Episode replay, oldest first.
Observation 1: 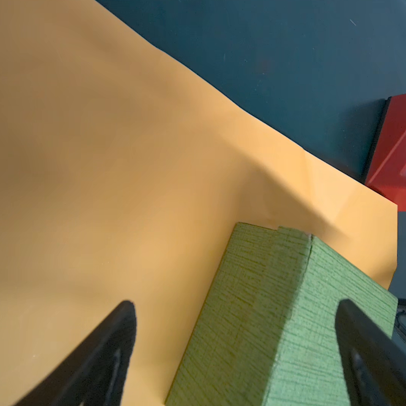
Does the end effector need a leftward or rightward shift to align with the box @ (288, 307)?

right

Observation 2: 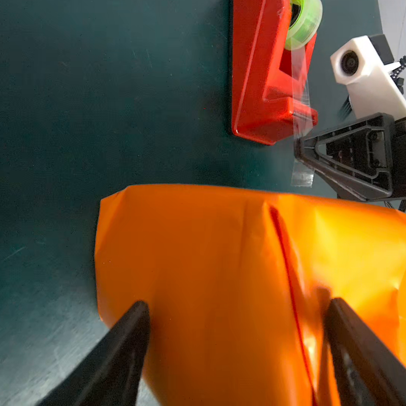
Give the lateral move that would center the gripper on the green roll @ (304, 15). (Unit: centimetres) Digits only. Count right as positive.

+6.0

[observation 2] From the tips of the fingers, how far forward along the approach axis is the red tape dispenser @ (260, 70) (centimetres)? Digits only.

17.7

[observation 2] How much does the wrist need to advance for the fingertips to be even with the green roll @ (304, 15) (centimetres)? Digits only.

18.6

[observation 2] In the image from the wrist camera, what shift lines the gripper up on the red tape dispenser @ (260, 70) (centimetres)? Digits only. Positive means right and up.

[+2.5, +6.2]

